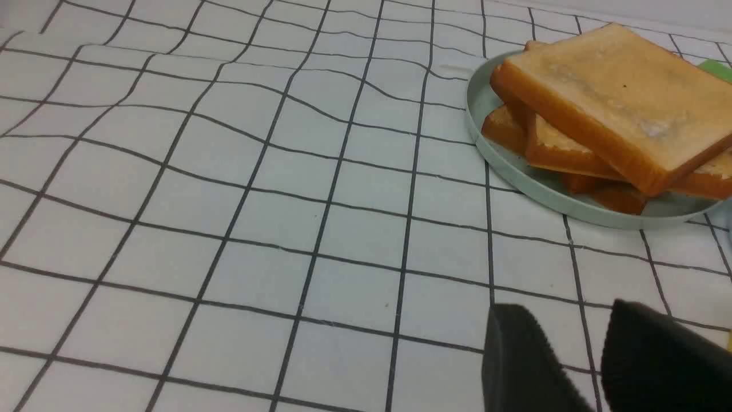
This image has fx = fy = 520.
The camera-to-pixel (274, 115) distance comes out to 0.34 m.
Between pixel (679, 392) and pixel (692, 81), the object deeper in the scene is pixel (692, 81).
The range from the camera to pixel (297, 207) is 0.29 m.
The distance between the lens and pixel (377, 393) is 0.22 m.
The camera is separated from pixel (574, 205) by 0.31 m.
